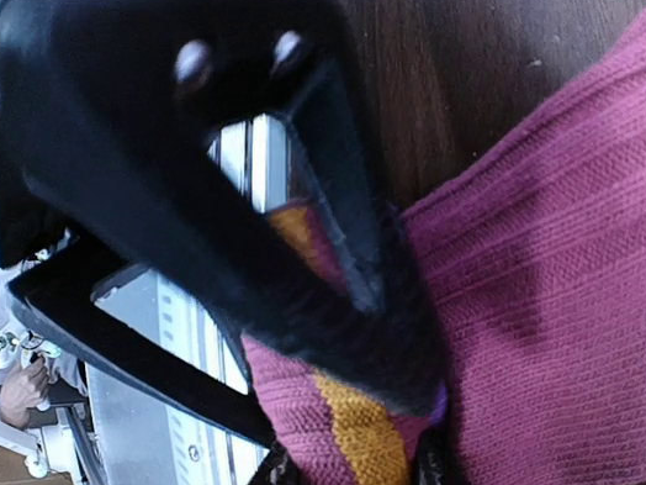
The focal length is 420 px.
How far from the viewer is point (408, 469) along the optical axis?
73 millimetres

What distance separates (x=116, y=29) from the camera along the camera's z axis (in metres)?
0.040

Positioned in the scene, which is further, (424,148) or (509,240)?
(424,148)

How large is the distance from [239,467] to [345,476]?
13.8 cm

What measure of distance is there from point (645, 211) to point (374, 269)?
0.165 feet

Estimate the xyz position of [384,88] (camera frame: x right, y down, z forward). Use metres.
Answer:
(0.017, -0.044, 0.113)

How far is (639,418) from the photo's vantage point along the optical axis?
56 millimetres

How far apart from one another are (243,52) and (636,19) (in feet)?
0.249

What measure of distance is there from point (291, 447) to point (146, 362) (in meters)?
0.039

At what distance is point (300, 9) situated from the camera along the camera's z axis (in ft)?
0.223

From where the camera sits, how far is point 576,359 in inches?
2.66

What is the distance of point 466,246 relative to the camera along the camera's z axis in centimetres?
8.8

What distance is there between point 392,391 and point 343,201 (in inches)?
1.35

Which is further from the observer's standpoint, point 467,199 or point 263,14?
point 467,199

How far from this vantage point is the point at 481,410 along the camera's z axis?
8.1 centimetres

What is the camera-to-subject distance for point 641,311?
0.059 m

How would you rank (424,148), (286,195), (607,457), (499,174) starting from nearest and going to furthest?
(607,457) < (499,174) < (424,148) < (286,195)

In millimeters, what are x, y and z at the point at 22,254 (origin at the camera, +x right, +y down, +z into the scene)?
(-69, 3, 80)

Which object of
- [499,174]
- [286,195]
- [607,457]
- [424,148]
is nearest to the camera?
[607,457]

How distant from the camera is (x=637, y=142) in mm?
58

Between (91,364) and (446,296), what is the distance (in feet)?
0.285

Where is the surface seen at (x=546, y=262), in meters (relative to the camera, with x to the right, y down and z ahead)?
(0.043, 0.004, 0.073)
